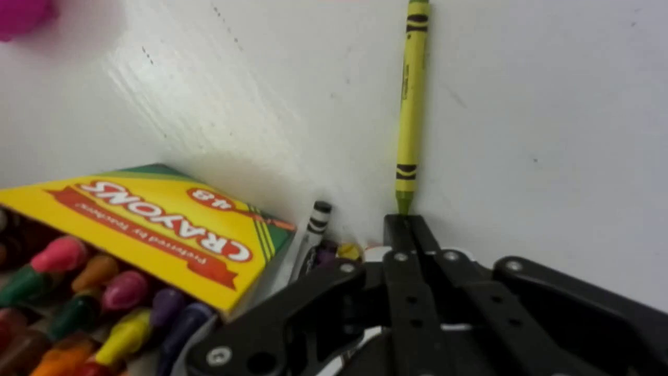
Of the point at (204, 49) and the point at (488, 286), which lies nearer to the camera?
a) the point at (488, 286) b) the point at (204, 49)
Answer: a
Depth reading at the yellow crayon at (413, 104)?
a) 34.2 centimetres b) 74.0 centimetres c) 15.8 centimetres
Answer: c
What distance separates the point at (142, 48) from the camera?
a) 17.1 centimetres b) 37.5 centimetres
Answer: a
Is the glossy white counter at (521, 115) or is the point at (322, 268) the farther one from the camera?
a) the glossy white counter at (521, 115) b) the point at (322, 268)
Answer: a
